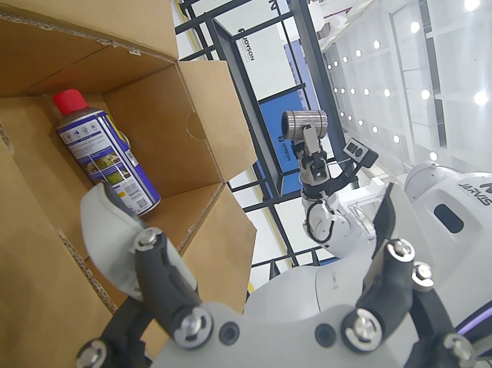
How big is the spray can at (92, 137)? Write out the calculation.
True span ≈ 19.4 cm
Endpoints: (59, 93), (147, 211)
Span in the image = sqrt((147 - 59)^2 + (211 - 93)^2) = 147 px
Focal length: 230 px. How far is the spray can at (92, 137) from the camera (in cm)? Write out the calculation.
Depth = focal length * true span / span in the image = 230 * 19.4 / 147 = 30.4 cm
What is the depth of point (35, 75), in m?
0.22
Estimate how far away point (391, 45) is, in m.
5.32
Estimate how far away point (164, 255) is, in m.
0.08
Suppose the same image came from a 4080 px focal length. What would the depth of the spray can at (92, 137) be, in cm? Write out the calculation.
Depth = focal length * true span / span in the image = 4080 * 19.4 / 147 = 538.4 cm
